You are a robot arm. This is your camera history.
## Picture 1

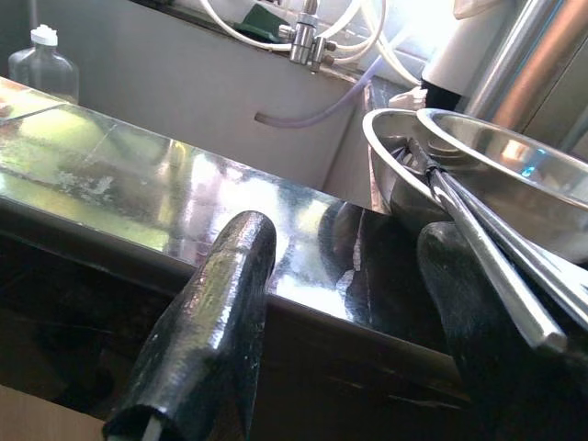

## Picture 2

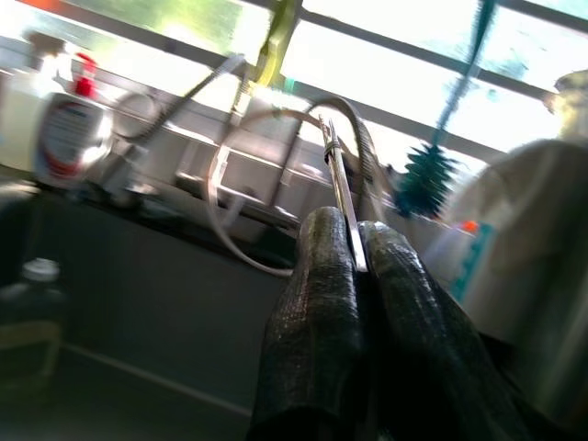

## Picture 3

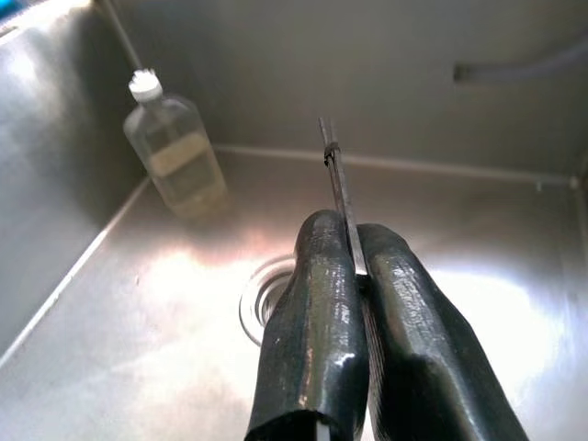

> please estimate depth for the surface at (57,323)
38.2 cm.
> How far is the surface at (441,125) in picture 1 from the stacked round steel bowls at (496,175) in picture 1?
Approximately 7.0 cm.
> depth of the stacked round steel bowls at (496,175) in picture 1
That's 15.5 cm.
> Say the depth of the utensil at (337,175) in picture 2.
Looks like 11.8 cm.
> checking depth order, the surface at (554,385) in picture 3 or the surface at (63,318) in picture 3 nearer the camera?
The surface at (554,385) in picture 3 is closer.
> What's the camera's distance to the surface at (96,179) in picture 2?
It's 52.8 cm away.
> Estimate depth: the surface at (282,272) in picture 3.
I'd estimate 38.8 cm.
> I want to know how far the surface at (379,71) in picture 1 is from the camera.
I'd say 52.4 cm.
